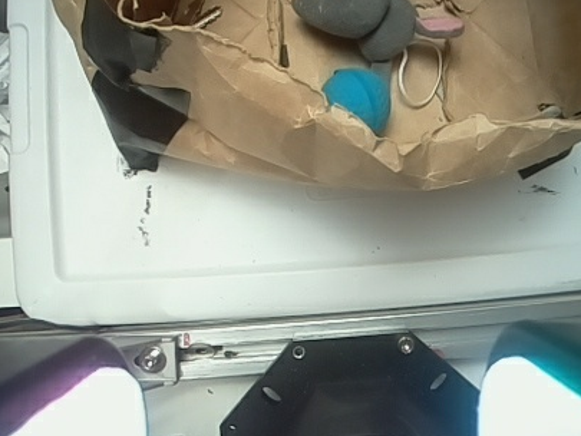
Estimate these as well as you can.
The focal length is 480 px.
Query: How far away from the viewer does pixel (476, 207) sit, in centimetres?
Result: 27.4 centimetres
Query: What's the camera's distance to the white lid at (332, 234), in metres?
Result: 0.278 metres
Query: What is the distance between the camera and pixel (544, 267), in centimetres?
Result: 27.1 centimetres
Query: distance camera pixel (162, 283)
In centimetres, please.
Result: 28.2 centimetres
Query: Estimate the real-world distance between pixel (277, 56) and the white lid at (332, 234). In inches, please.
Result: 4.3 inches
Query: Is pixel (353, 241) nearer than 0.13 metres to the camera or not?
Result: No
